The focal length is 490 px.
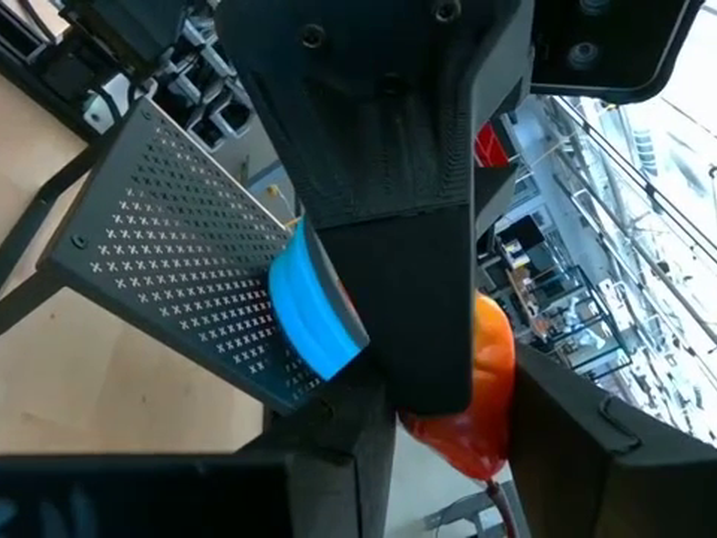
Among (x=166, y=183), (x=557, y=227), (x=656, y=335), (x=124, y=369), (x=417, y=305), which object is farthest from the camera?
(x=557, y=227)

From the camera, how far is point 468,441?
0.288ft

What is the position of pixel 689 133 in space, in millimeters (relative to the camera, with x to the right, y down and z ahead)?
(2936, -1200, 4012)

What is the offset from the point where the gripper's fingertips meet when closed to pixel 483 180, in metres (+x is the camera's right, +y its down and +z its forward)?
(0.017, -0.044, 0.028)

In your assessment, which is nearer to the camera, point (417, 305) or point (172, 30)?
point (417, 305)

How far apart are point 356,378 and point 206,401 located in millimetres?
463

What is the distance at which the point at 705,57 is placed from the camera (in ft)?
12.011

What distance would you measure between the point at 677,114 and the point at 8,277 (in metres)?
5.064

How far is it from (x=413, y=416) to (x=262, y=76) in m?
0.067

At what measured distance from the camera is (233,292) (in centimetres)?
39.0

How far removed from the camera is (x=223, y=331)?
1.165 feet

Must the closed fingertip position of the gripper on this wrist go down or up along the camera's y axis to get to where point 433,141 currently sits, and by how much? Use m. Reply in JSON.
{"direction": "up", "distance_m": 0.041}

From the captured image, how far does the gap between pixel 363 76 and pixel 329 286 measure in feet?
0.928

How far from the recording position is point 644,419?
63mm

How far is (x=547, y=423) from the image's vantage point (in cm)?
7.1

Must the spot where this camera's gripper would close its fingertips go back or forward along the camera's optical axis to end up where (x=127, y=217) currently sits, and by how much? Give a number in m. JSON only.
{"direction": "forward", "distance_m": 0.221}

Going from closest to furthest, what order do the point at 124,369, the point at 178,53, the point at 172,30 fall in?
the point at 124,369
the point at 172,30
the point at 178,53

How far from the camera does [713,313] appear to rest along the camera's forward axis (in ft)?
13.423

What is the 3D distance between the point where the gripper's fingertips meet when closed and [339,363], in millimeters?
297

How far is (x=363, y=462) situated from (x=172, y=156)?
40.3 centimetres

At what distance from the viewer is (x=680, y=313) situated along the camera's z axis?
431.5cm

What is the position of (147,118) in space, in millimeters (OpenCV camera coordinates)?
(-173, -124, 409)

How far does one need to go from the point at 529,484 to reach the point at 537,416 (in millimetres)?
14

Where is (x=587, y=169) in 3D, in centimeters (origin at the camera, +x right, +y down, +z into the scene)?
(251.3, -108.6, 506.0)

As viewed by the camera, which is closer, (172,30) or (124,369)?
(124,369)

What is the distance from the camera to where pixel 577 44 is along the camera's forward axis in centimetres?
13.7

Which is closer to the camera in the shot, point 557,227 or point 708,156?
point 708,156
